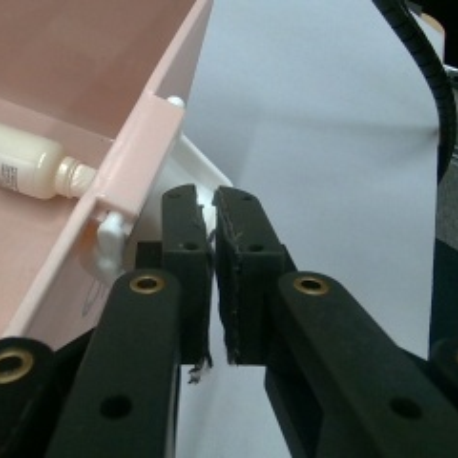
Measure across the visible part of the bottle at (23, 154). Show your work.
Physical span ≈ 3.0 cm
Opposite edges: (12, 190), (30, 133)
Span in pixels = √((30 − 12)² + (190 − 133)²) = 60 px
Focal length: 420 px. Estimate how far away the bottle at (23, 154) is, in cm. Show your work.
Distance from the camera = focal length × physical span ÷ span in pixels = 420 × 3.0 ÷ 60 = 21.0 cm
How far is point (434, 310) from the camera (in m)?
0.34
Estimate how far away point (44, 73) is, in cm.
22.6
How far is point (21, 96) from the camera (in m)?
0.25
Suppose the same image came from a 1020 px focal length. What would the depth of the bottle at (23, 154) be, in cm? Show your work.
Distance from the camera = focal length × physical span ÷ span in pixels = 1020 × 3.0 ÷ 60 = 51.0 cm
